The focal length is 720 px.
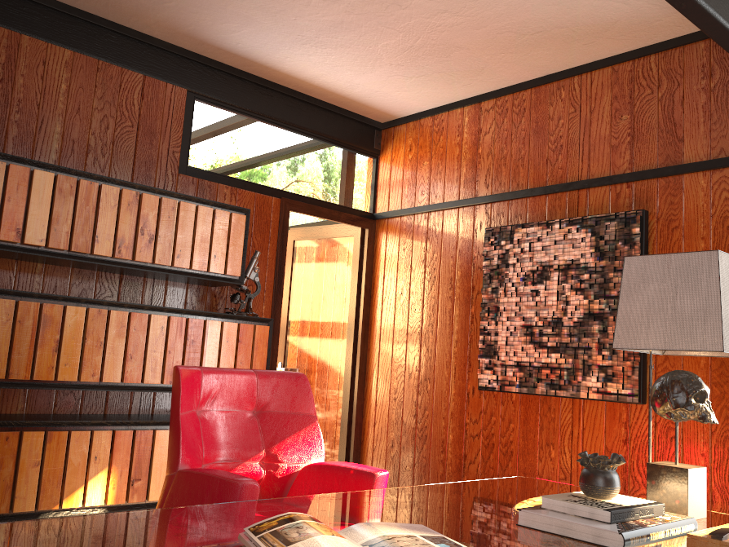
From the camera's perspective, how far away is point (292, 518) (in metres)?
1.47

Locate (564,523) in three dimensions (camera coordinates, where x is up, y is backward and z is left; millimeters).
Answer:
(-582, -1685, -465)

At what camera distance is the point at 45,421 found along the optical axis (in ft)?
9.78

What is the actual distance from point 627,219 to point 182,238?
81.4 inches

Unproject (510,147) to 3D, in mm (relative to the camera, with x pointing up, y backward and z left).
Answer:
(692, -3930, -801)

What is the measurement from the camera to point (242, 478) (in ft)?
6.75

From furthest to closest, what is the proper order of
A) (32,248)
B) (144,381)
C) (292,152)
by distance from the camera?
(292,152)
(144,381)
(32,248)

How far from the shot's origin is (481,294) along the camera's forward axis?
3.95 meters

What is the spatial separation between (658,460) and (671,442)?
10 centimetres

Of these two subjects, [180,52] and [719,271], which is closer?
[719,271]

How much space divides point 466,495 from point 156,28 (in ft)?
8.87

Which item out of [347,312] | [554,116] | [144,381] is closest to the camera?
[144,381]

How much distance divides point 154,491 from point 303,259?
6.83 ft

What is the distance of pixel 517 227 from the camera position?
3749 millimetres

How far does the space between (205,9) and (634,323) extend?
240 centimetres

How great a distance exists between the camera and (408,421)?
423 centimetres

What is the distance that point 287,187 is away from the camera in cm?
425

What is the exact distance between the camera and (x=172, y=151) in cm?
374

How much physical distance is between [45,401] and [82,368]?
1.18 ft

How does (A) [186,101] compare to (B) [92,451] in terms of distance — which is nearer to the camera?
(B) [92,451]

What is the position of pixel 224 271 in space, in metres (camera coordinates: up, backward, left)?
(0.01, -3.58, 0.69)

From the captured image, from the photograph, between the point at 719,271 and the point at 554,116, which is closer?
the point at 719,271

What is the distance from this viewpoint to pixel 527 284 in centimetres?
367
